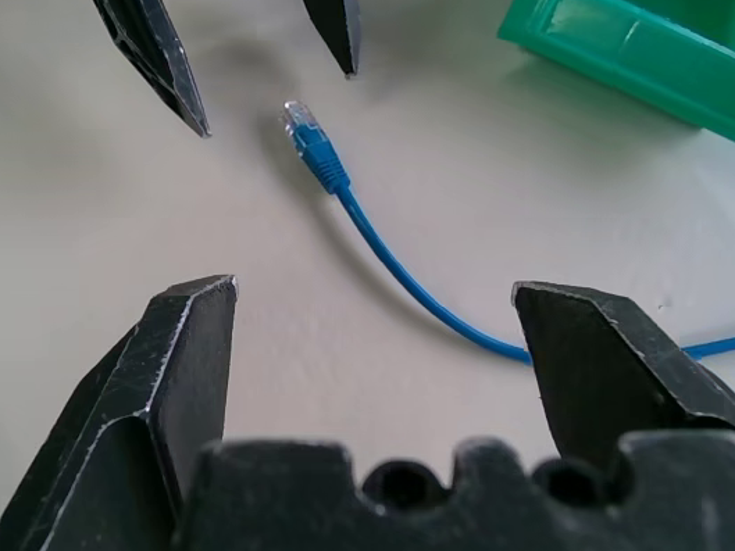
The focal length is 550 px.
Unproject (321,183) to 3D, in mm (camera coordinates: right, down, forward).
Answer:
(-18, -35, 212)

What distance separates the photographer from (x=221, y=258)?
195mm

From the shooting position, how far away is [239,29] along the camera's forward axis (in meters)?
0.23

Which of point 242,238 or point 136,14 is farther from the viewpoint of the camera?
point 242,238

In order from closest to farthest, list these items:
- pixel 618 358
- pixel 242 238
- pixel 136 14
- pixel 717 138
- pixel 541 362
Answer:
pixel 618 358
pixel 541 362
pixel 136 14
pixel 242 238
pixel 717 138

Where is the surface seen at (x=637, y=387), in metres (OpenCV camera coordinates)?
(0.033, 0.014, 0.068)

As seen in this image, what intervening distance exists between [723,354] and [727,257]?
44 mm

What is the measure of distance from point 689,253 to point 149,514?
23.5 cm

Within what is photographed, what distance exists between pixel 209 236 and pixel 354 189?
5.9 centimetres

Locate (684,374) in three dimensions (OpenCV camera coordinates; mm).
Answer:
(37, 12, 66)

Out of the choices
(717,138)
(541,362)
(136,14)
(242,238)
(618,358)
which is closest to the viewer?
(618,358)

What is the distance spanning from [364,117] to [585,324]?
166mm

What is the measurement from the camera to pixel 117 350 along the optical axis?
0.07 metres

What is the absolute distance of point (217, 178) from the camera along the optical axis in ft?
0.67

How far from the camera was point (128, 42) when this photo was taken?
0.535 feet

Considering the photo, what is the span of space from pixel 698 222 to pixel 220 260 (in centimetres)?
19.8

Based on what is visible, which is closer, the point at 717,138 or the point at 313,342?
the point at 313,342

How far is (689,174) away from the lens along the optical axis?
0.25 metres

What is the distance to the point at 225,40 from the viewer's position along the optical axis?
226 millimetres

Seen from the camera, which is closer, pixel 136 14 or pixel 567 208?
pixel 136 14

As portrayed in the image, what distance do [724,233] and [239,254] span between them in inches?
7.95

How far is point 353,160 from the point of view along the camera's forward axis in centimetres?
21.8

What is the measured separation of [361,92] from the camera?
0.23 metres
